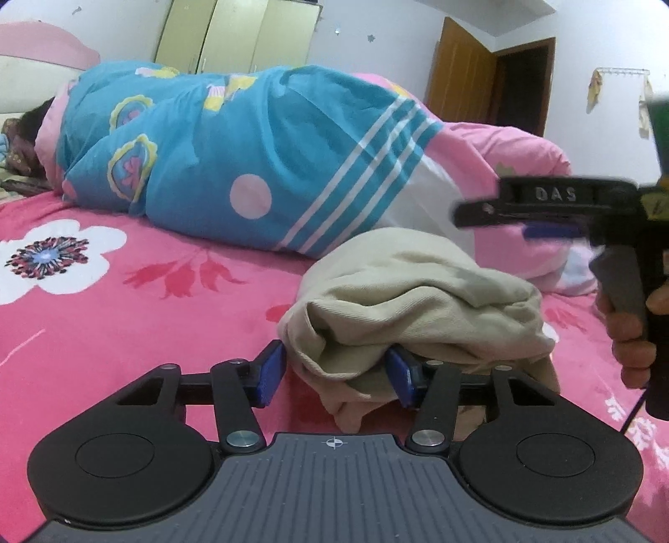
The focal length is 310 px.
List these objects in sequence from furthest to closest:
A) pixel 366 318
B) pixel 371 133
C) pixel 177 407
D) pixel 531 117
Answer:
pixel 531 117
pixel 371 133
pixel 366 318
pixel 177 407

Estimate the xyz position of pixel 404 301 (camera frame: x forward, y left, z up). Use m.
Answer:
(0.124, -0.029, -0.011)

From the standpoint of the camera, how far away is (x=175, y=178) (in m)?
0.42

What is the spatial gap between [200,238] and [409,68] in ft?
9.02

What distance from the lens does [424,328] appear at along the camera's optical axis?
0.12 m

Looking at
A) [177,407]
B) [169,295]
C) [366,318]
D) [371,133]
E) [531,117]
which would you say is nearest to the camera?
[177,407]

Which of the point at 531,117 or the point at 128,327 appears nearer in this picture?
the point at 128,327

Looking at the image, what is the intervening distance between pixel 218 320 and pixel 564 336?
0.49 metres

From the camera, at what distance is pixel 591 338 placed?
404 millimetres

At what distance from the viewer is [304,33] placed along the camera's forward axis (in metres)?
1.82

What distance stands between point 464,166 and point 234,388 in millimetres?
379

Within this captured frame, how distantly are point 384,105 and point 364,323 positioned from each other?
1.106 feet

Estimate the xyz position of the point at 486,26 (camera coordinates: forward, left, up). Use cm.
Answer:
(215.9, -159.7, 255.7)

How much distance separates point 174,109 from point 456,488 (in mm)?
620

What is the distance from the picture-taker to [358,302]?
0.428 ft

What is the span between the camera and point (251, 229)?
16.29 inches

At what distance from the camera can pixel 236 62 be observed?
5.899 ft

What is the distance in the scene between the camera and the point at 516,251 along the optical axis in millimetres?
411

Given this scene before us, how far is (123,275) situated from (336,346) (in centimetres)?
30.6

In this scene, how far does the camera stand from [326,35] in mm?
2098

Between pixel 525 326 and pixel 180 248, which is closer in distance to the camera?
pixel 525 326

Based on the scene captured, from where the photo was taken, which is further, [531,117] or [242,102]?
[531,117]

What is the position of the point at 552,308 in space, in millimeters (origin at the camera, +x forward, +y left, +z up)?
(485, -418, -67)
